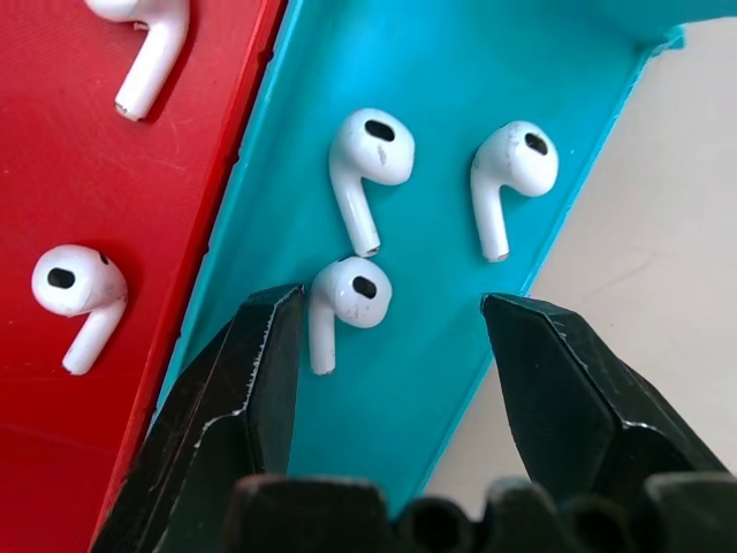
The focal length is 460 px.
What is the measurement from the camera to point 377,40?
0.096 meters

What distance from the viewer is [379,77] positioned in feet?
0.322

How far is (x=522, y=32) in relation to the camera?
0.100m

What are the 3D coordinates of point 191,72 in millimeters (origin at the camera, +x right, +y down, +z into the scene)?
(-36, -42, 94)

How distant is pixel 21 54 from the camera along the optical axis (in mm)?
90

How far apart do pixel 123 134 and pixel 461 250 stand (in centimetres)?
8.0

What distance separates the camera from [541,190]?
0.325 feet

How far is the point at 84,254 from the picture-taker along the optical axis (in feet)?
0.312

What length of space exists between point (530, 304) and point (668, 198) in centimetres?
5.5

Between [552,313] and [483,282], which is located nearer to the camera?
[552,313]

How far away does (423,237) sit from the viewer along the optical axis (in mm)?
108

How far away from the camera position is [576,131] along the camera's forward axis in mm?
107

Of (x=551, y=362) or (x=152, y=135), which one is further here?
(x=152, y=135)

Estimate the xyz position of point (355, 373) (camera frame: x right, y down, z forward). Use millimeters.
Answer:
(-2, 25, 116)

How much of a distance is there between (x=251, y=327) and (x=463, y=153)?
0.062 m

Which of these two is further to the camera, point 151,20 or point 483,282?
point 483,282

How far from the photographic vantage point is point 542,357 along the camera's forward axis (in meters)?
0.078

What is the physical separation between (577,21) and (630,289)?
0.227 ft

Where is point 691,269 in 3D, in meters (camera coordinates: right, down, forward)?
(0.090, -0.002, 0.123)

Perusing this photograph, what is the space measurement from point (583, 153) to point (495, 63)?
1.19 inches
